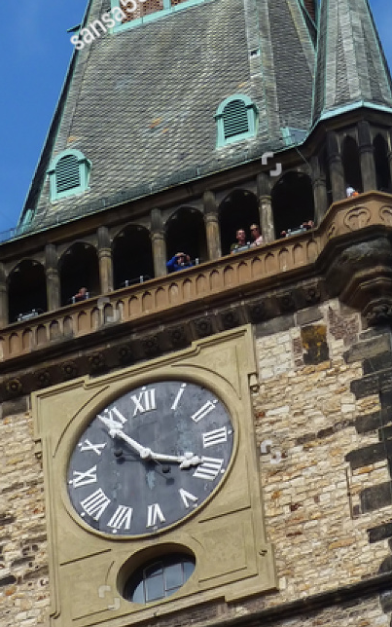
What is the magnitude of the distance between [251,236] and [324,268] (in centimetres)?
161

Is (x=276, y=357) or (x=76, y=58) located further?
(x=76, y=58)

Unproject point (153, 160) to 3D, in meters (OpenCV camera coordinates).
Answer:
(-0.48, -1.73, 39.44)

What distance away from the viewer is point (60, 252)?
38402mm

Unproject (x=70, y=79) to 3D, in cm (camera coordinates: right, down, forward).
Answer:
(-153, -284, 4252)

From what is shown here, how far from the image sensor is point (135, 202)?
126ft

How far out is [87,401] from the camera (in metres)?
36.8

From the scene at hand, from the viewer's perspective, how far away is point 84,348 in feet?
122

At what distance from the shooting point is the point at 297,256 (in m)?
36.8

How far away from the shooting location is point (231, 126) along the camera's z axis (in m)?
39.3

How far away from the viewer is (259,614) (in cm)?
3404

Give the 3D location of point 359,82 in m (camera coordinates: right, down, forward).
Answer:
(1.78, -2.51, 37.94)

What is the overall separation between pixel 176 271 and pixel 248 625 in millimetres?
4792

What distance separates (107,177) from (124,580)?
623 centimetres

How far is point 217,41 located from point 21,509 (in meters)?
7.48

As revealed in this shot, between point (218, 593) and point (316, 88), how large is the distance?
21.9 ft

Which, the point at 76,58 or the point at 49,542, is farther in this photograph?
the point at 76,58

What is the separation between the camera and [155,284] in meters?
37.2

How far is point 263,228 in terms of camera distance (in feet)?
122

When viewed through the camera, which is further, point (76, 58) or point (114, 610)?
point (76, 58)

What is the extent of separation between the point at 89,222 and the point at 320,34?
3.38m
